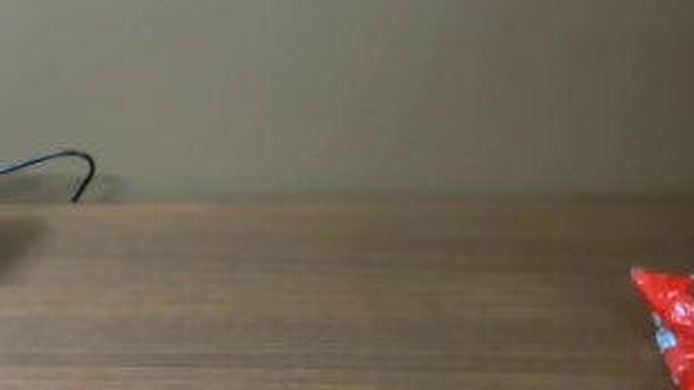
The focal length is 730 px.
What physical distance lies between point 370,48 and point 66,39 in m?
0.250

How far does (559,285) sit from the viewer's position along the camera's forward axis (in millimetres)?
530

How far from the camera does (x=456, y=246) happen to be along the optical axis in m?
0.577

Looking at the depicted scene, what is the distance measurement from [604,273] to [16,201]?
1.591 feet

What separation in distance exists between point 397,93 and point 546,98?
0.129 m

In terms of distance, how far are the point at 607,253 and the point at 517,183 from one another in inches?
4.96

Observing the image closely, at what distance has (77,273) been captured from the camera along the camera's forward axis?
0.501 m

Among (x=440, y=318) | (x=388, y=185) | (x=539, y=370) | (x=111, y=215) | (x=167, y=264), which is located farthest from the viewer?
(x=388, y=185)

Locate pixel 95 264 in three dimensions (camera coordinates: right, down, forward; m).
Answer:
(-0.184, 0.051, 0.516)

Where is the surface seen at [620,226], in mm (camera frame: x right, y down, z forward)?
(220, 26, 624)

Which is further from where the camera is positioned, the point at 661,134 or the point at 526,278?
the point at 661,134

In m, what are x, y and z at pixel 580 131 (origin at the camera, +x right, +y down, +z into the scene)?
(0.202, -0.055, 0.673)

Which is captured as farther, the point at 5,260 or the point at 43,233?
the point at 43,233

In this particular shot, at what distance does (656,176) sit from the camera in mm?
702

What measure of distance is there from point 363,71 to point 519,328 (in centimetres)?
25.6

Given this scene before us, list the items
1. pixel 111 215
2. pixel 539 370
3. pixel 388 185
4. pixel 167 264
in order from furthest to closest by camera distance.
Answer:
1. pixel 388 185
2. pixel 111 215
3. pixel 167 264
4. pixel 539 370

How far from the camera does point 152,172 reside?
0.630 metres

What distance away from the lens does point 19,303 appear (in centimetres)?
46.2

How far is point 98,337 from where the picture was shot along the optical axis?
433mm

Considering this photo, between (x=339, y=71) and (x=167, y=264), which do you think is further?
(x=339, y=71)

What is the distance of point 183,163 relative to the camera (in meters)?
0.631

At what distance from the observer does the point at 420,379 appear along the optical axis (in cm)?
41.9

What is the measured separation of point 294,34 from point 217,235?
17.6 centimetres
